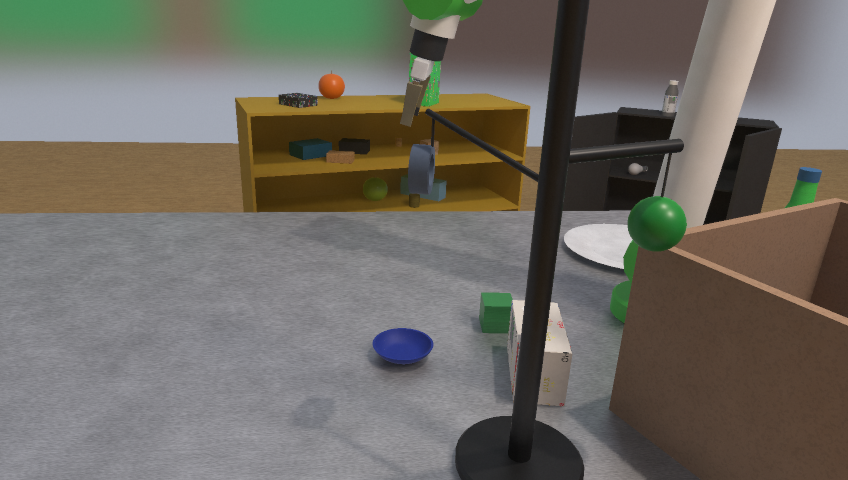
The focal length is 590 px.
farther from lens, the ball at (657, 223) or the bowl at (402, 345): bowl
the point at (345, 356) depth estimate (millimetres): 791
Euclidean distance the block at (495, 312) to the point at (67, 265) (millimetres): 747
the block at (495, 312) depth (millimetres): 851
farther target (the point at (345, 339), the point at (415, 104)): point at (415, 104)
